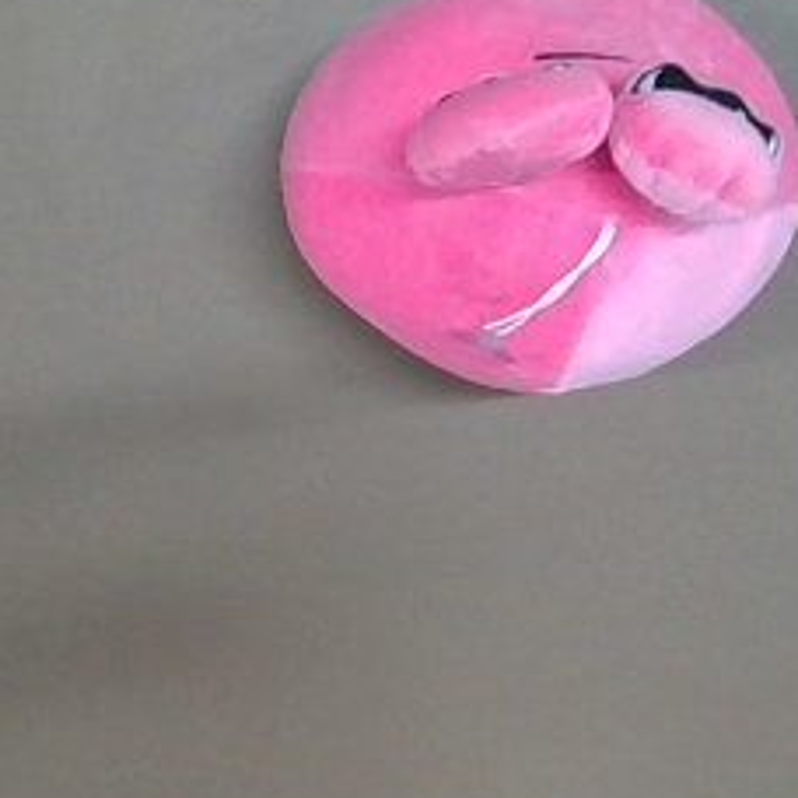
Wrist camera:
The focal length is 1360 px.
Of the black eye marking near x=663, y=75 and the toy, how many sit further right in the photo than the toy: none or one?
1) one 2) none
1

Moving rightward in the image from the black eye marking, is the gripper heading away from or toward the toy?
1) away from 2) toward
1

